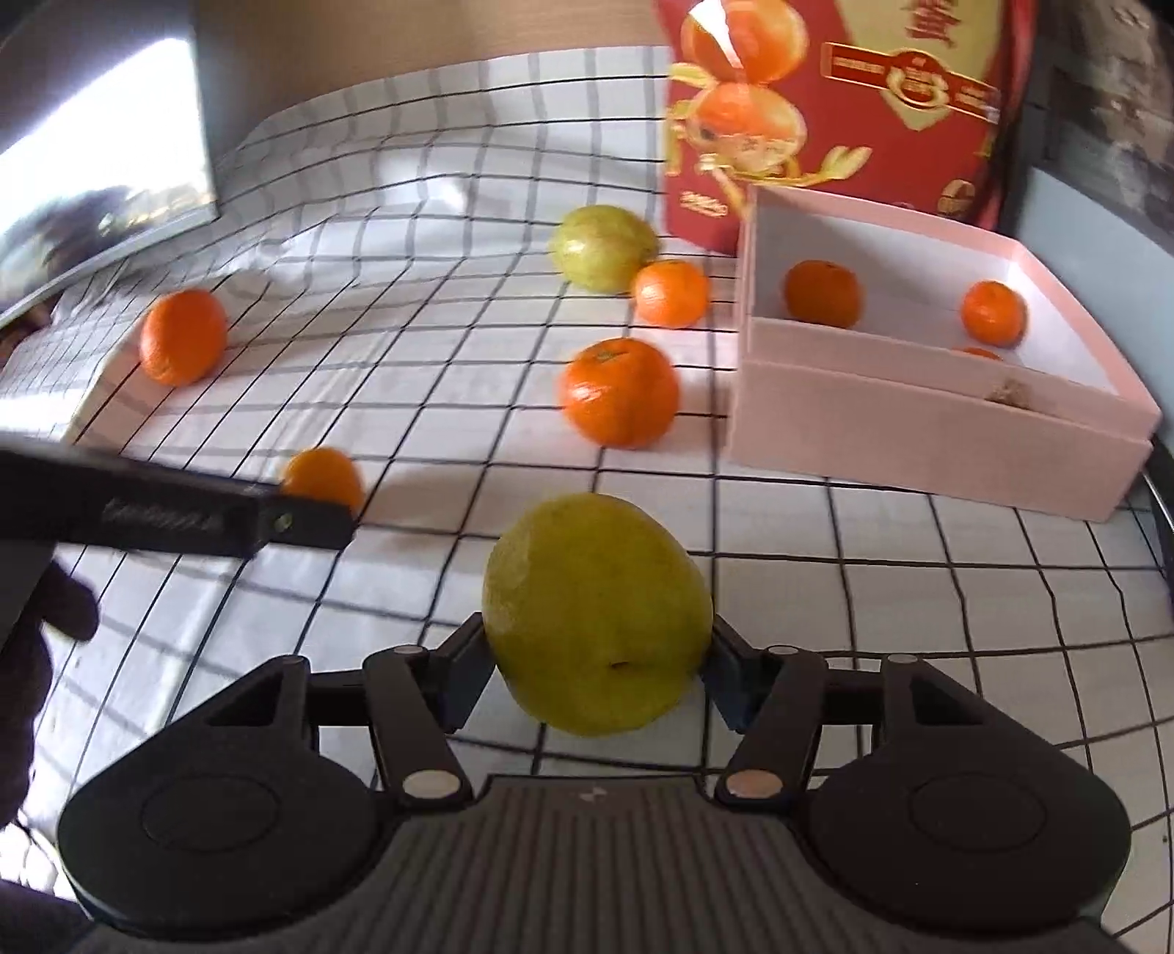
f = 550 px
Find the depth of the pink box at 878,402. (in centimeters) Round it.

18 cm, roughly.

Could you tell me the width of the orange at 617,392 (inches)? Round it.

2 in, roughly.

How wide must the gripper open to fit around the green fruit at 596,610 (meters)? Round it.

The green fruit at 596,610: about 0.05 m.

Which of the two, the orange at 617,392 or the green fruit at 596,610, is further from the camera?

The orange.

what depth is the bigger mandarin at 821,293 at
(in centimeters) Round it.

Roughly 26 cm.

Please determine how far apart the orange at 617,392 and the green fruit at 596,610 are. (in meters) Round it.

It comes to 0.12 m.

